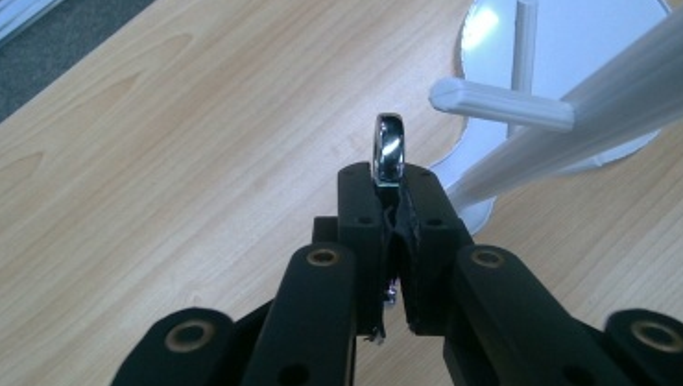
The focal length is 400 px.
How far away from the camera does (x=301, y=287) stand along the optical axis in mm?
70

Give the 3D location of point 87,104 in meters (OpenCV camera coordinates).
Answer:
(-0.194, -0.068, 0.315)

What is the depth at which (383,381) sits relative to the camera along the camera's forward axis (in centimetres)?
27.9

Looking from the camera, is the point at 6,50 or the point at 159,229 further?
the point at 6,50

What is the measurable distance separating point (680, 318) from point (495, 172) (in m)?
0.232

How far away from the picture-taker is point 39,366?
287mm

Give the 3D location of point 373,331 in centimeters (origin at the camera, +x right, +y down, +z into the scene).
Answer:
(0.7, 3.2, 9.0)

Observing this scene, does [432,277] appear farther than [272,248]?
No

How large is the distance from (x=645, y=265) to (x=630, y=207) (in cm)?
4.3

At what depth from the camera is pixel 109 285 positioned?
29.4cm

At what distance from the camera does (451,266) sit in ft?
0.277

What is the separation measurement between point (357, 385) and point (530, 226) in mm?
171

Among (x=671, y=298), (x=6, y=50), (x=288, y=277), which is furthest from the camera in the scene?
(x=6, y=50)

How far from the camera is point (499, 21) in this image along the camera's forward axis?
30.0 centimetres

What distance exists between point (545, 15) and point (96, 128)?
1.153 ft

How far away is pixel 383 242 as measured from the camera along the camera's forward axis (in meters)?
0.092

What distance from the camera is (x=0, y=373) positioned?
0.943 ft
